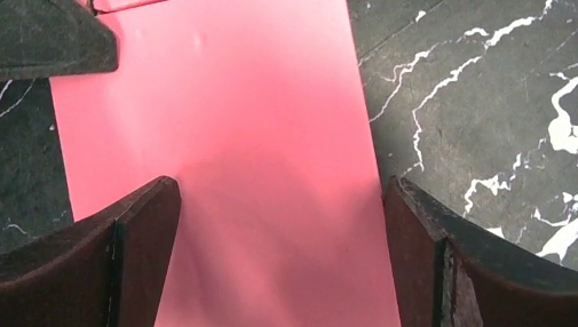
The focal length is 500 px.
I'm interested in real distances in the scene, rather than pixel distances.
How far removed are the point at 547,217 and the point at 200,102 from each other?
12.4cm

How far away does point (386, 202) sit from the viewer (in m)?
0.146

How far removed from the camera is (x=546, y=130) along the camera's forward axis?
0.549 ft

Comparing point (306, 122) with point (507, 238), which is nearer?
point (306, 122)

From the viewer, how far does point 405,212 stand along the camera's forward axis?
0.119 m

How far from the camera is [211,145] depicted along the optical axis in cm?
15.5

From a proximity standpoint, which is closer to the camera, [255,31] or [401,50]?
[255,31]

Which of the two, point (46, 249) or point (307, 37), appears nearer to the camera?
point (46, 249)

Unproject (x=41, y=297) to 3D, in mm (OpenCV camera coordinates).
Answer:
(-35, 19, 73)

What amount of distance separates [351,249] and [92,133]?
0.090 meters

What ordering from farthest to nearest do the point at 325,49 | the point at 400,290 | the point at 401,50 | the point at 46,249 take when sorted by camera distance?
the point at 401,50 > the point at 325,49 > the point at 400,290 > the point at 46,249

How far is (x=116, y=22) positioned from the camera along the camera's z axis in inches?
6.18

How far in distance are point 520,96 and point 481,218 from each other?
4.5cm

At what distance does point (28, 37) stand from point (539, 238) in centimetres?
17.6

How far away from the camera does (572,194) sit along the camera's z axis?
16.8 cm

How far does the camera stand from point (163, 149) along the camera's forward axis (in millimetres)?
157

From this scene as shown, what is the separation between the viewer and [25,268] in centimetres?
8.1

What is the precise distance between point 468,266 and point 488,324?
10 millimetres

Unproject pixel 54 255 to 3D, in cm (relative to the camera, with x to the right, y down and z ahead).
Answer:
(-4.0, 1.6, 8.8)

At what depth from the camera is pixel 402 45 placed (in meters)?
0.170

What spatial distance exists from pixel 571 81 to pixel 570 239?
0.054m

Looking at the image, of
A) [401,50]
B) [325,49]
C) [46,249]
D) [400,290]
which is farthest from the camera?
[401,50]

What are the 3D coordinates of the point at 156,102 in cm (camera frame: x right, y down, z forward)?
(-4.2, -1.9, 15.7)
